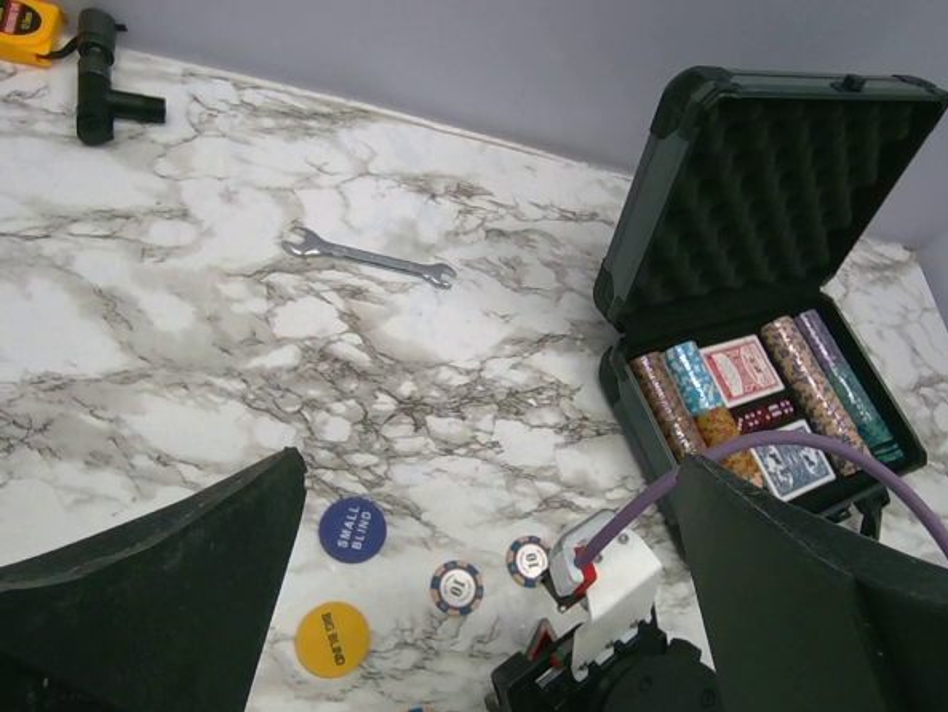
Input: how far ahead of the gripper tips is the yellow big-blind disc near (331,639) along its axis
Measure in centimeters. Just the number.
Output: 5.9
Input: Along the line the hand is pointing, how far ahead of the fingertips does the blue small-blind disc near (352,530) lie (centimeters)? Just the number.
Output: 13.1
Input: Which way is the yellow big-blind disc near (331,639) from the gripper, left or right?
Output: left
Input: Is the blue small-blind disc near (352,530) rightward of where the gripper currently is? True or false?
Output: false
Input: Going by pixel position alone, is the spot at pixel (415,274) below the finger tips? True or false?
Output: false
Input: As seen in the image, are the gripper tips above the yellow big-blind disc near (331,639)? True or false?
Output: true
